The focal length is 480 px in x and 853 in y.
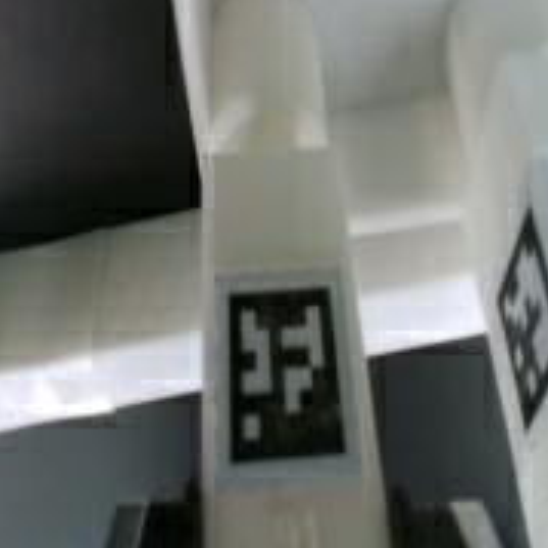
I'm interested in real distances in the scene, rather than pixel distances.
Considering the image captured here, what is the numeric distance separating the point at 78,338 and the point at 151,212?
0.110 ft

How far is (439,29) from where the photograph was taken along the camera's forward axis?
135 millimetres

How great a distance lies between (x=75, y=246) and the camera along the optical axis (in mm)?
163

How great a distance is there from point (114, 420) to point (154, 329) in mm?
94

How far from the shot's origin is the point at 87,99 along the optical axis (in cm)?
14.2

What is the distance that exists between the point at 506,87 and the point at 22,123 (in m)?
0.132

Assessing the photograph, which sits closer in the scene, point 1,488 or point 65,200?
point 65,200

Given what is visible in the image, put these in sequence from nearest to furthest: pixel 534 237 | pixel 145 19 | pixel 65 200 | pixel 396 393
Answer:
pixel 534 237
pixel 145 19
pixel 65 200
pixel 396 393

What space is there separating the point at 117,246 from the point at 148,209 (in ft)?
0.040

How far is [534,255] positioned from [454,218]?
0.036m

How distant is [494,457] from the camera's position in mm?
265

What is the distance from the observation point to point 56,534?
282 millimetres

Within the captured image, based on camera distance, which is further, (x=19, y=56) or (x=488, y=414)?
(x=488, y=414)

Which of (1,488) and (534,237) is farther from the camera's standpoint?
(1,488)

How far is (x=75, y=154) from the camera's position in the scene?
151 mm

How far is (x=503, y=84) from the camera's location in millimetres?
110

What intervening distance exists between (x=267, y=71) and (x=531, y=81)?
0.058 meters

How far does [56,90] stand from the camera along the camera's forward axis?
0.140 metres

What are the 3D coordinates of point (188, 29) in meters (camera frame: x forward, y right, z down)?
(0.103, -0.018, -0.030)

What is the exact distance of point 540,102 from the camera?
10.5 cm

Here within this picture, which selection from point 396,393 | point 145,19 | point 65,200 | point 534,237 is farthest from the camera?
point 396,393

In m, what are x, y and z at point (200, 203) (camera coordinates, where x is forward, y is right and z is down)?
(0.163, -0.025, -0.013)

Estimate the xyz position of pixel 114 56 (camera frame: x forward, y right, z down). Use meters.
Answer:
(0.136, -0.045, -0.034)
